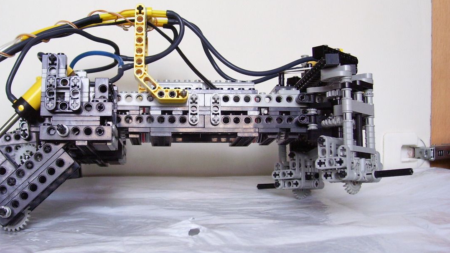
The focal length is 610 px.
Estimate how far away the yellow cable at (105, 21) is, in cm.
47.5
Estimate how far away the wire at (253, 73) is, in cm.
48.5
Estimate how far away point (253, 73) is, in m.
0.472
